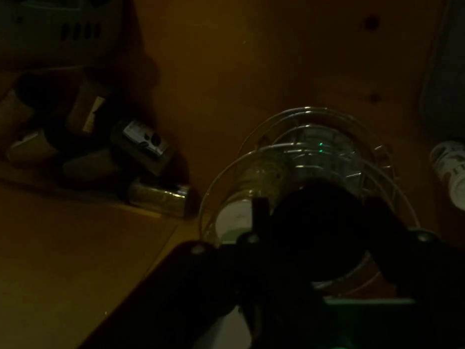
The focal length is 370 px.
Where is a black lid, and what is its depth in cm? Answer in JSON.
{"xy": [320, 220], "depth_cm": 17.0}
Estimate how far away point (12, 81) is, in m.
0.483
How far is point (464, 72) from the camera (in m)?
0.369
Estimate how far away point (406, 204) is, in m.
0.427
